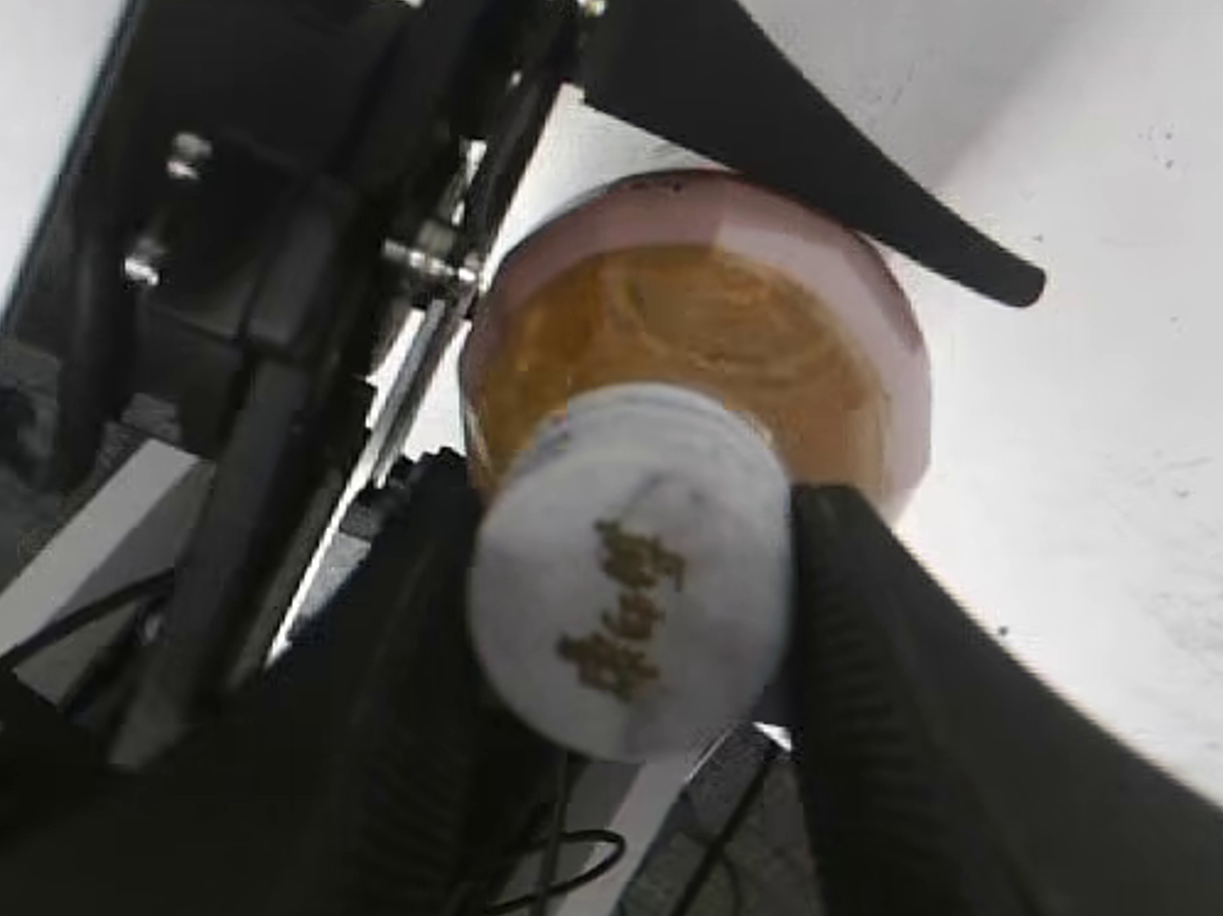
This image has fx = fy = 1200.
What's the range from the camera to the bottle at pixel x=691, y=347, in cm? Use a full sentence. The depth of the bottle at pixel x=691, y=347 is 14 cm.
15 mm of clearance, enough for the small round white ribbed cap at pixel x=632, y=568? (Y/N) N
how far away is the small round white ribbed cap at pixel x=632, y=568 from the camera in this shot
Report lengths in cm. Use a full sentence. Along the camera's viewing axis, the small round white ribbed cap at pixel x=632, y=568 is 10 cm out.
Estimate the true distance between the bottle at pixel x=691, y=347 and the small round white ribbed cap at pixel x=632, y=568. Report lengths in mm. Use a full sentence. The distance from the bottle at pixel x=691, y=347 to the small round white ribbed cap at pixel x=632, y=568 is 38 mm.
